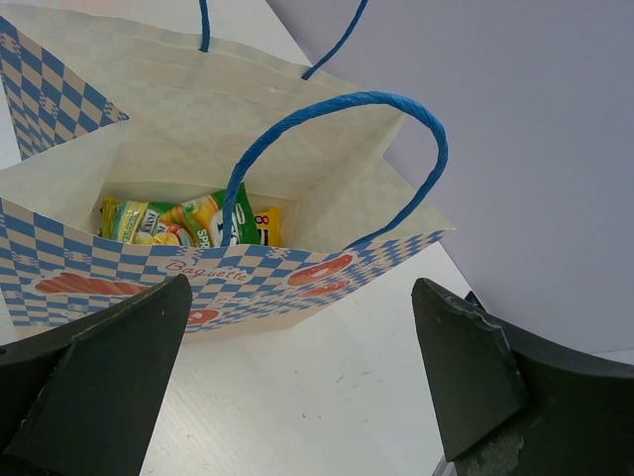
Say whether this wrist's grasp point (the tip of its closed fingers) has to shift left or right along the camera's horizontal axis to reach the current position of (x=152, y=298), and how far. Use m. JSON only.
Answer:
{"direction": "left", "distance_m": 0.044}

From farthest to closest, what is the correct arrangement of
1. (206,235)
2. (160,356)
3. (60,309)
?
(206,235) > (60,309) > (160,356)

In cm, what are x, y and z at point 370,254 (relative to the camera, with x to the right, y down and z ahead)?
(3.6, 0.7, 26.3)

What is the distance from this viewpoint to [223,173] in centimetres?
39.9

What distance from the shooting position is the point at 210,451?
1.318 feet

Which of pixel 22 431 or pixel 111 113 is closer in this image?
pixel 22 431

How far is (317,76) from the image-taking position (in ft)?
0.92

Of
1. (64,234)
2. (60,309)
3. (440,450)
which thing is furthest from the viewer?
(440,450)

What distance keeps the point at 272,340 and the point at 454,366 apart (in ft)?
1.29

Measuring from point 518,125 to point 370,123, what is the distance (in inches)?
12.46

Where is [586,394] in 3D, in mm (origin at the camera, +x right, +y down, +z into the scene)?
(38, 21, 54)

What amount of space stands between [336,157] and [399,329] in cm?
31.3

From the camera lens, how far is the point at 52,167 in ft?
0.58

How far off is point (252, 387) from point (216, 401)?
0.04 meters

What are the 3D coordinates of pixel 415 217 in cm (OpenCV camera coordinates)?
(7.1, -1.9, 28.1)

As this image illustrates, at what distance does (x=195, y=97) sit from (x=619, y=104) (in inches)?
18.91

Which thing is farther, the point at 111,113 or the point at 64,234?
the point at 111,113

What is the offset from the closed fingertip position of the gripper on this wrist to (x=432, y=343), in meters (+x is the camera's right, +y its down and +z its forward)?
(0.044, 0.016, -0.022)

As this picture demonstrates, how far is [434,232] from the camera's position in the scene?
0.28m

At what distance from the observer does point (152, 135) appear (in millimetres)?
310

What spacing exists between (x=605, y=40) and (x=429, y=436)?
542 mm

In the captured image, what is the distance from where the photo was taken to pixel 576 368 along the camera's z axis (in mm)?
66

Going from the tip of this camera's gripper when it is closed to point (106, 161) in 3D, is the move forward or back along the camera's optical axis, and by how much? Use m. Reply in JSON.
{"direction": "forward", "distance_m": 0.067}

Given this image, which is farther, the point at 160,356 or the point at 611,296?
the point at 611,296

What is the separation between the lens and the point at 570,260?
577 millimetres

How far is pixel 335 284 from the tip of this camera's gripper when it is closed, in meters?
0.18

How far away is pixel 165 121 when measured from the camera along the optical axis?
29.9cm
